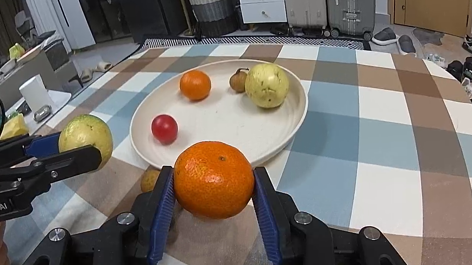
**Imagine showing someone this image flipped left-to-right; which object would they see farther left, the red tomato near column 164, row 129 or the round green-yellow speckled fruit near column 85, row 129?**
The red tomato.

**If the red tomato near column 164, row 129 is struck on the side facing toward the round green-yellow speckled fruit near column 85, row 129, which way does it get knocked from the camera's view, left or right?**
Right.

